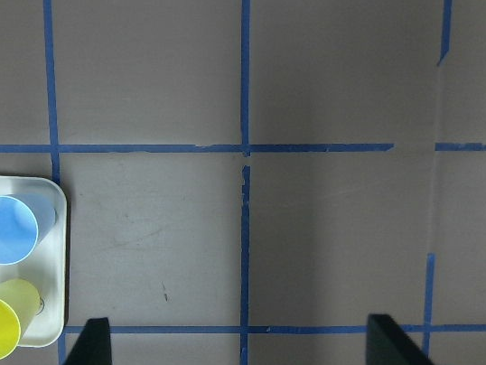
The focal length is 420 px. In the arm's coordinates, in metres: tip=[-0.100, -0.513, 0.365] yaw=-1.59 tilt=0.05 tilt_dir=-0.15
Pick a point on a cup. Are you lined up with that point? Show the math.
Cup: pixel (7, 224)
Going straight down, the gripper lands at: (214, 199)
Offset right in the picture: about -0.250 m
Offset up in the picture: about -0.020 m
Picture right, in the arm's axes = (cos(yaw), sin(yaw)) = (cos(-1.59), sin(-1.59)) = (-0.019, -1.000)
Picture up, in the arm's axes = (-sin(yaw), cos(yaw)) = (1.000, -0.019)
Move = offset right * picture right + offset up * picture up = -0.250 * (-0.019, -1.000) + (-0.020) * (1.000, -0.019) = (-0.015, 0.250) m
Goal = tip + move = (-0.100, -0.513) + (-0.015, 0.250) = (-0.115, -0.263) m
Distance to move = sqrt((-0.015)^2 + 0.250^2) = 0.250 m
Lined up (within 0.02 m)? 0.250 >= 0.02, so no
